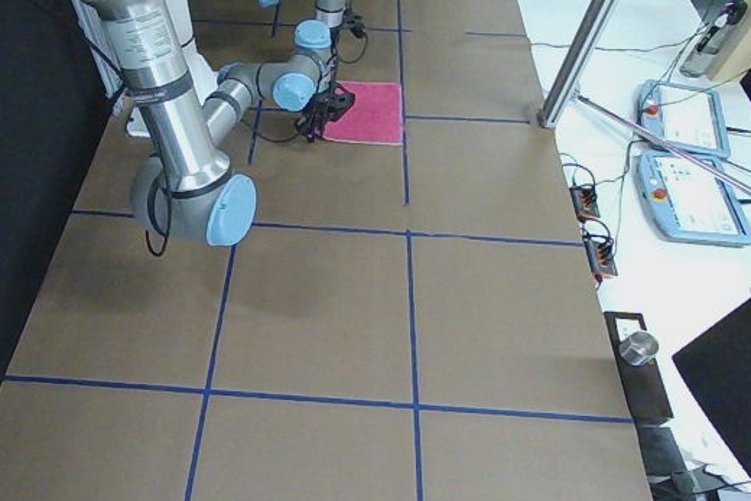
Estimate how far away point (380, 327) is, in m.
1.097
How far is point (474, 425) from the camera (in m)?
0.985
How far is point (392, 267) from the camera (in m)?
1.181
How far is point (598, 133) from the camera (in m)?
1.572
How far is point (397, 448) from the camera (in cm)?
95.9
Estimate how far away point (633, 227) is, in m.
1.374
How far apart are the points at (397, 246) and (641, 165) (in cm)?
79.3
